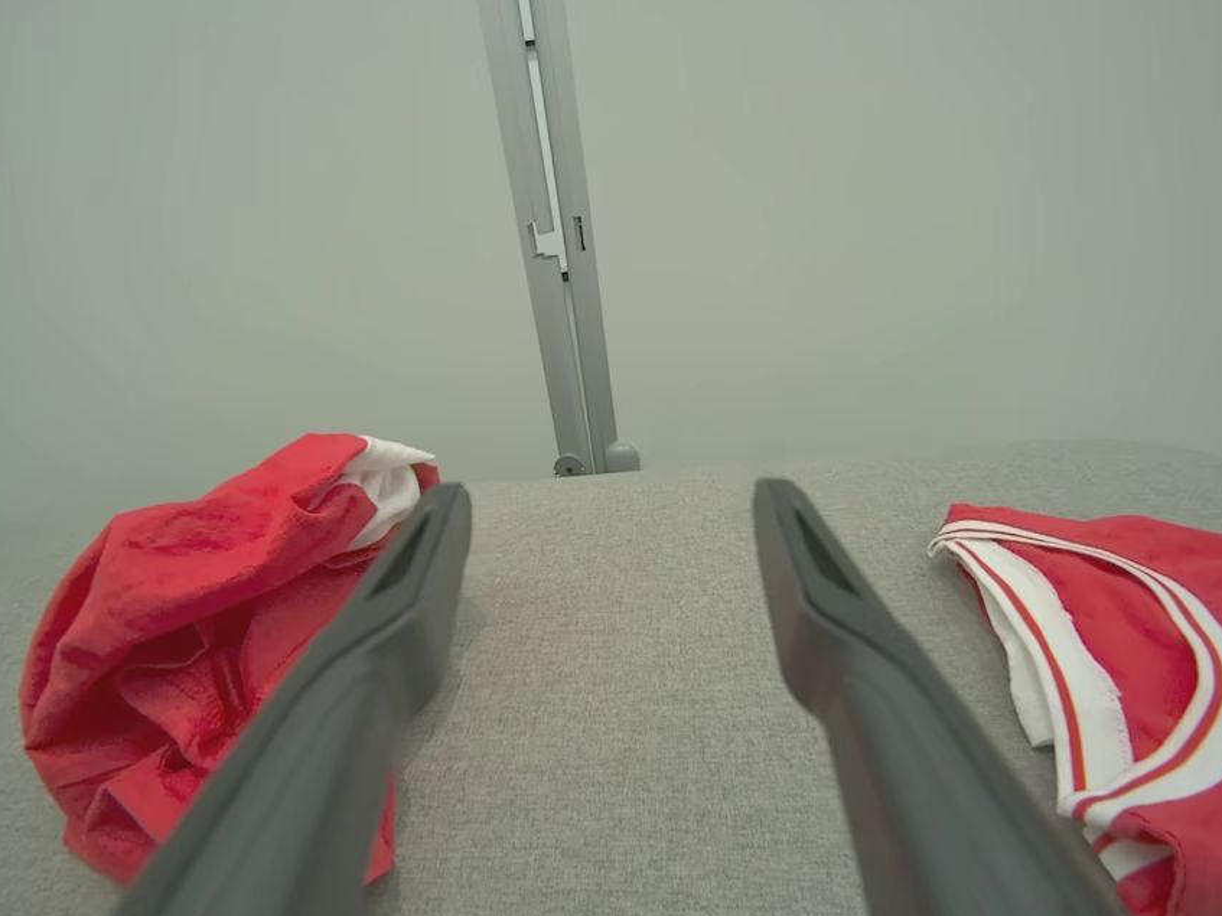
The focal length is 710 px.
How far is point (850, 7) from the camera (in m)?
0.643
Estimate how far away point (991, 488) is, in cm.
41.7
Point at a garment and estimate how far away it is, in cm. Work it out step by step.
Pixel: (191, 605)
Edge pixels: (52, 791), (321, 434)
Span in pixels = √((321 − 52)² + (791 − 434)²) = 447 px
Real span ≈ 15.3 cm
Depth = focal length × real span / span in pixels = 710 × 15.3 / 447 = 24.3 cm
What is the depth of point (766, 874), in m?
0.221
